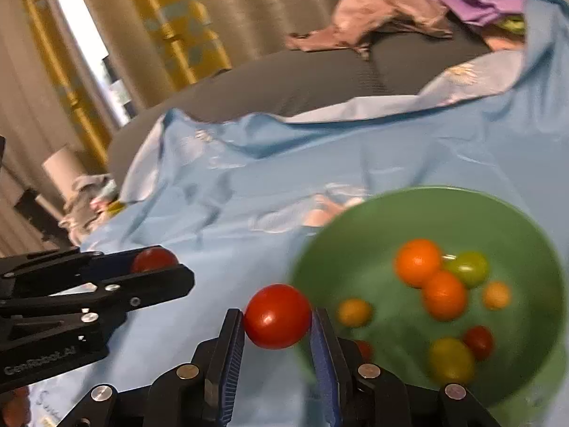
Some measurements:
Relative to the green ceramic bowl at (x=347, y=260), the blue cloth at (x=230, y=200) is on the left in the image.
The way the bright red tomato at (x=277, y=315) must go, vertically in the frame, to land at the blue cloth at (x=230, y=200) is up.
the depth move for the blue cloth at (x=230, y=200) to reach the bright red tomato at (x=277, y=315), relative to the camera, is closer
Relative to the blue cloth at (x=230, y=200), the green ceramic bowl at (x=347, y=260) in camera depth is closer.
